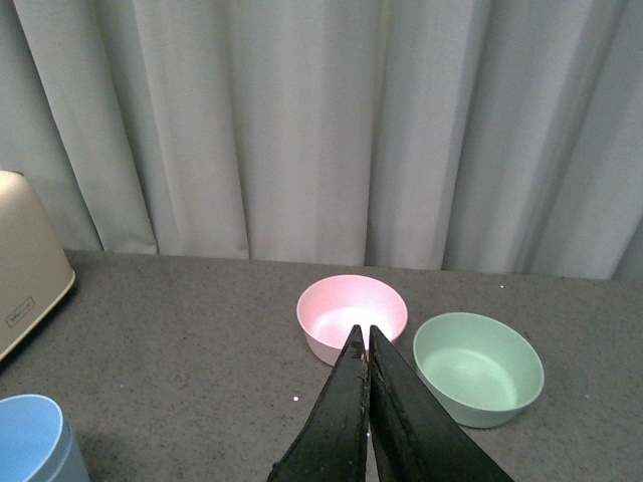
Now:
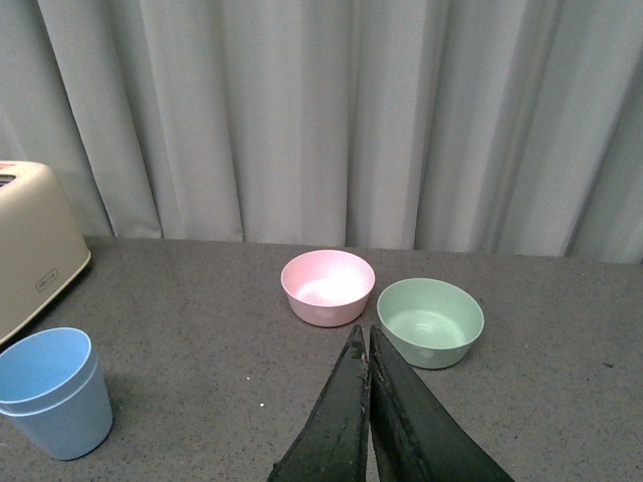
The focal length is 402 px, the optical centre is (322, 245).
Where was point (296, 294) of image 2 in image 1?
[314, 330]
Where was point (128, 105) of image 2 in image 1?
[117, 104]
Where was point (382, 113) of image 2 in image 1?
[414, 117]
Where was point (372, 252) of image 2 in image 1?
[396, 273]
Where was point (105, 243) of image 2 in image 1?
[93, 260]
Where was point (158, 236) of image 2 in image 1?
[153, 252]
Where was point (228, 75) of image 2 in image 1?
[235, 70]
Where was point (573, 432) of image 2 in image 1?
out of view
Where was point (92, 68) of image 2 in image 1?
[74, 61]
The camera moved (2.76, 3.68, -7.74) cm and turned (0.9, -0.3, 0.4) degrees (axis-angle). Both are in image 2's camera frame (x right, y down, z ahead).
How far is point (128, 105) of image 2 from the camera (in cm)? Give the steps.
Same point in image 1: (117, 104)
Lens distortion: small
With the camera's turn undone = (117, 104) rotated by (-0.9, 0.3, -0.4) degrees = (120, 113)
Shift in x = 120 - 128 = -8 px, too small to triangulate
Depth ≈ 56.9 cm
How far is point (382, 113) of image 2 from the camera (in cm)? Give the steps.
Same point in image 1: (414, 117)
Lens distortion: small
With the camera's turn undone = (414, 117) rotated by (-0.9, 0.3, -0.4) degrees = (415, 123)
Shift in x = 415 - 382 = 33 px
Pixels from centre = 415 - 322 = 93 px
Depth = (focal length * move right - pixels from centre * move ahead) / shift = (402 * 2.76 - 93 * (-7.74)) / 33 = (1109.52 - (-719.82)) / 33 = 1829.34 / 33 = 55.4 cm
